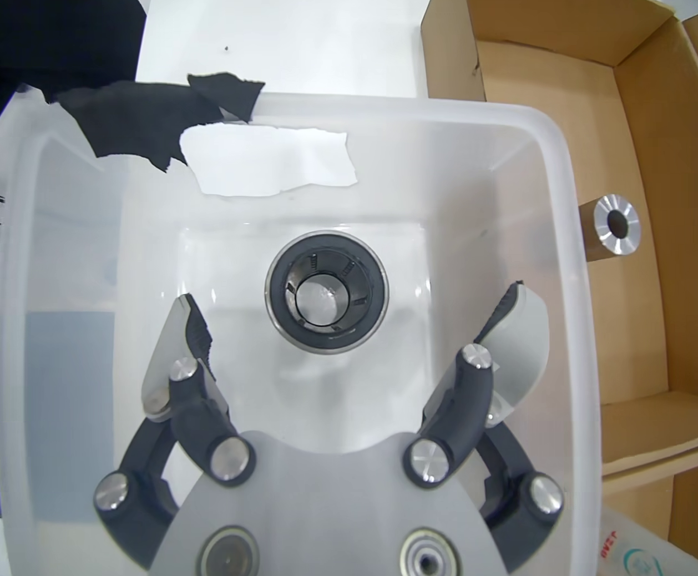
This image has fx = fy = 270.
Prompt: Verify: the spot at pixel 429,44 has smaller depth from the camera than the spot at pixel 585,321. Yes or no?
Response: No

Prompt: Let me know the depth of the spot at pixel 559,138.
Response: Roughly 3.7 inches

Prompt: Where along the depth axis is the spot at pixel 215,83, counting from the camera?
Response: Roughly 3.0 inches

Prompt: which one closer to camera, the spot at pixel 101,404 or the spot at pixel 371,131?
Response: The spot at pixel 371,131

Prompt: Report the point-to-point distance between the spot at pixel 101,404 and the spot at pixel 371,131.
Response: Roughly 8.5 inches

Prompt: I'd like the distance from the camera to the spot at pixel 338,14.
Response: Roughly 7.8 inches

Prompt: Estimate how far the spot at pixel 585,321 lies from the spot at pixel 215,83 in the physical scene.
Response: Roughly 5.9 inches

